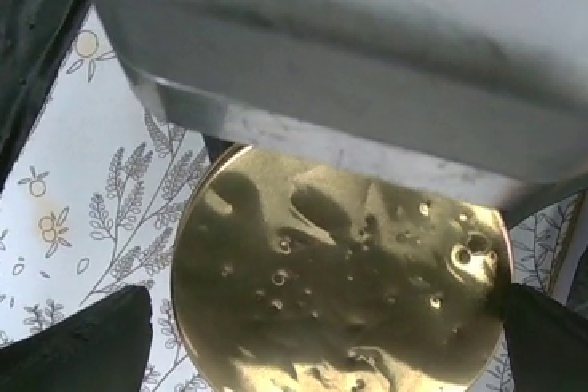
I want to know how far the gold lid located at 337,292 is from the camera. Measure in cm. 14.8 centimetres.
